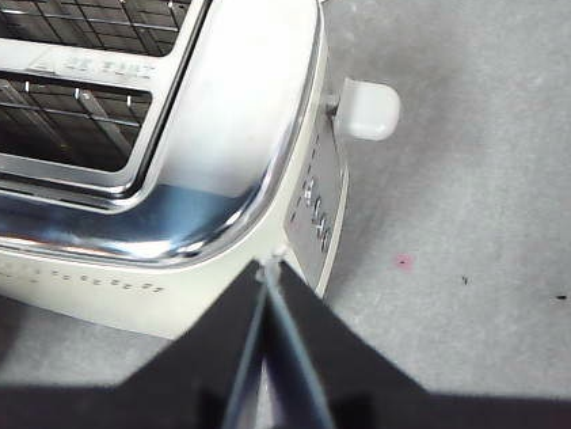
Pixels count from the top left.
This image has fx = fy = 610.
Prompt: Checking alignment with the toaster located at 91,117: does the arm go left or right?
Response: left

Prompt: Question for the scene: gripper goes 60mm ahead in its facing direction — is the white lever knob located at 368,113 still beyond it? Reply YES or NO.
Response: YES

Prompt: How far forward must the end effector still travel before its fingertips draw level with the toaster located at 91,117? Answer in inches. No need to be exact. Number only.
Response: 6

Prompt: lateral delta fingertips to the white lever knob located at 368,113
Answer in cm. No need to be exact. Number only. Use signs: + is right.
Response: +4

